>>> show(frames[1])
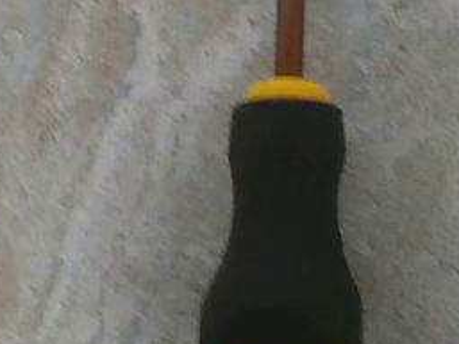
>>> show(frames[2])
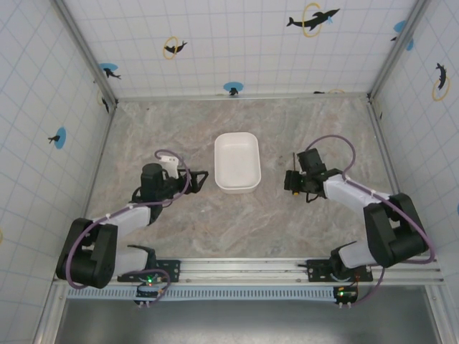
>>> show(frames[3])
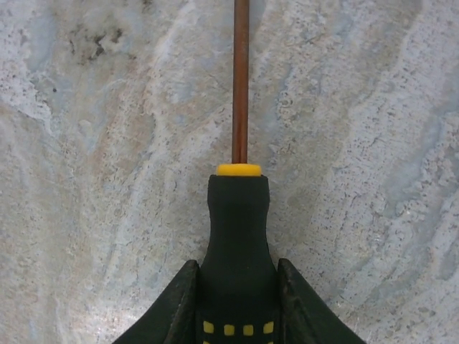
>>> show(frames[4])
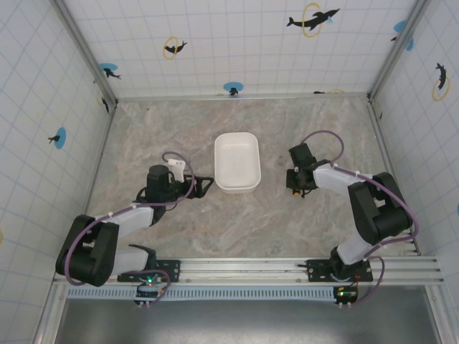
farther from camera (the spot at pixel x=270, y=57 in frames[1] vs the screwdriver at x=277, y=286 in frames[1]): the spot at pixel x=270, y=57 in frames[1]
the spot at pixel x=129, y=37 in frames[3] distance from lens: 9.7 cm
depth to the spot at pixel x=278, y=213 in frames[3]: 9.6 cm
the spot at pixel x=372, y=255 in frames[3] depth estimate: 9.4 cm
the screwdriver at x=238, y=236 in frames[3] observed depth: 7.9 cm
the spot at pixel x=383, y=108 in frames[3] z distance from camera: 9.1 cm
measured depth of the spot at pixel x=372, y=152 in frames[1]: 12.1 cm
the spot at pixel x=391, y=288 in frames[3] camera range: 9.4 cm
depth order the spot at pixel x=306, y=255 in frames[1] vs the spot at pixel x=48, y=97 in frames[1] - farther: the spot at pixel x=48, y=97 in frames[1]
